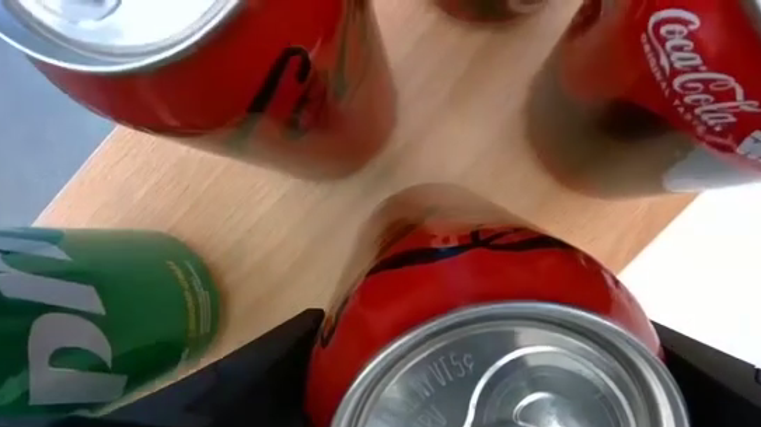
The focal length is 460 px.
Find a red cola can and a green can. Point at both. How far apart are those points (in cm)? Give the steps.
Red cola can: at (494, 392), depth ≈ 6.9 cm
Green can: at (86, 303), depth ≈ 11.7 cm
Difference in the image plane ≈ 9.7 cm
Depth difference = 11.7 - 6.9 = 4.8 cm
Straight-line distance = sqrt(difference in the image plane^2 + depth difference^2) = sqrt(9.7^2 + 4.8^2) = 10.8 cm
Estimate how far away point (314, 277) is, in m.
0.19
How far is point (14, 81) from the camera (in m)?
1.21
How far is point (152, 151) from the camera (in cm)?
19.1
